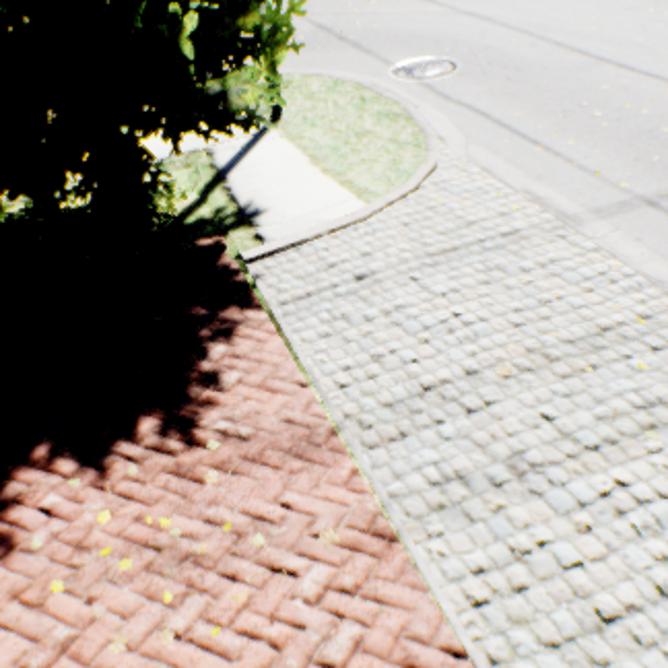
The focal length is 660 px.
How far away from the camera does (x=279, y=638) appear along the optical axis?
3919 millimetres

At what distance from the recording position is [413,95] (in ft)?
36.4

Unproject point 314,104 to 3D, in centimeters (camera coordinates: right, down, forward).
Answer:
(-38, -384, 1098)

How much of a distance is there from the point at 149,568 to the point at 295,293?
3426 millimetres

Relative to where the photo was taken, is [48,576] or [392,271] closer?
[48,576]

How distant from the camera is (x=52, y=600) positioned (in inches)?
154

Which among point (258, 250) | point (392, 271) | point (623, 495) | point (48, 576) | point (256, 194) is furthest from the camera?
point (256, 194)

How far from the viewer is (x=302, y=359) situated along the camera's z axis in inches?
239

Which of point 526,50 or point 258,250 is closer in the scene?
point 258,250

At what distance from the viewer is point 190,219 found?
8.22 metres

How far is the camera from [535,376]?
5.65m

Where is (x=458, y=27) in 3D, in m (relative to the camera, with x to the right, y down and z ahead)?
(2.43, -6.23, 13.76)

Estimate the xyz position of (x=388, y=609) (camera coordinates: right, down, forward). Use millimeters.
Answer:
(305, 1681, 4158)

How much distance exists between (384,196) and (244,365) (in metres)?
3.30

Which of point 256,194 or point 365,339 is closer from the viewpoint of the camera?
point 365,339

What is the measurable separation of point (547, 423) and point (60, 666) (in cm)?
374

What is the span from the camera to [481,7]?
14.8m

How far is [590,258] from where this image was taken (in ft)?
22.8

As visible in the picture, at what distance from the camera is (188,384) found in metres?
5.69

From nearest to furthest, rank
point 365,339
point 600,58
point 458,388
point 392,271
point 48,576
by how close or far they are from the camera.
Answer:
1. point 48,576
2. point 458,388
3. point 365,339
4. point 392,271
5. point 600,58

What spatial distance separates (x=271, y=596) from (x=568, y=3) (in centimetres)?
1415

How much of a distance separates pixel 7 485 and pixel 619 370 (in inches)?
190

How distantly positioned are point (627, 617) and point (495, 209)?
191 inches
